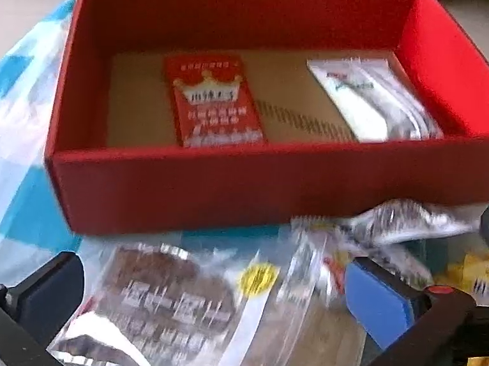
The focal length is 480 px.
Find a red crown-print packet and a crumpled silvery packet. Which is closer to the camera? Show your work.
Red crown-print packet: pixel (213, 107), depth ≈ 32.6 cm
Crumpled silvery packet: pixel (397, 220), depth ≈ 24.2 cm
Comparison: 24.2 < 32.6
Answer: crumpled silvery packet
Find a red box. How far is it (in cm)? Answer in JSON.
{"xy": [282, 181], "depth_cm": 24.6}
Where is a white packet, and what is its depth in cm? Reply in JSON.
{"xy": [372, 99], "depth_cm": 32.3}
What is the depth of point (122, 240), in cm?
26.8
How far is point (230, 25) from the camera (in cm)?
37.6
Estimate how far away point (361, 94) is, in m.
0.328
